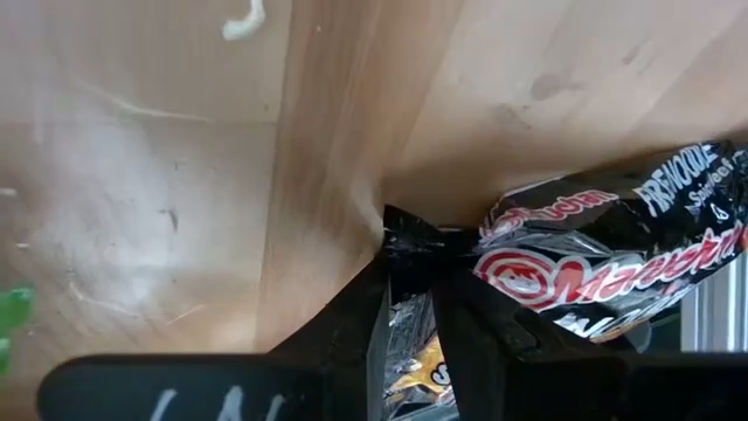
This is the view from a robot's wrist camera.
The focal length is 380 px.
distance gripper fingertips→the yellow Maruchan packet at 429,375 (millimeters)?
29
